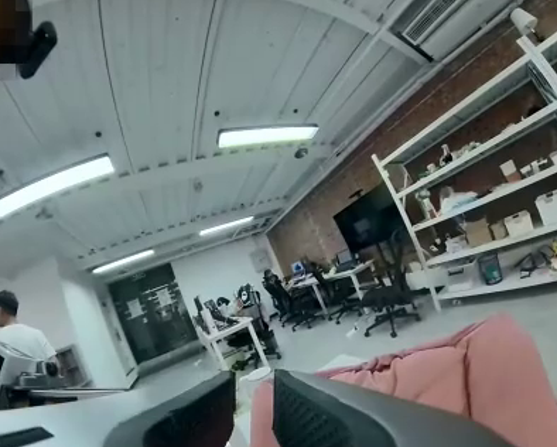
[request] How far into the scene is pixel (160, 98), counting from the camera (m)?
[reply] Pixel (160, 98) sits about 1.84 meters away.
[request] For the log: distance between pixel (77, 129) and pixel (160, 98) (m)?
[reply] 0.86 meters or so.
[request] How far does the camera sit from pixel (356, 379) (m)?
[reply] Around 0.42 meters.
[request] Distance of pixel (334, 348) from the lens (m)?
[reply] Roughly 2.63 meters.
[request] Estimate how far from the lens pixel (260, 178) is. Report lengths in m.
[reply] The depth is 4.63 meters.
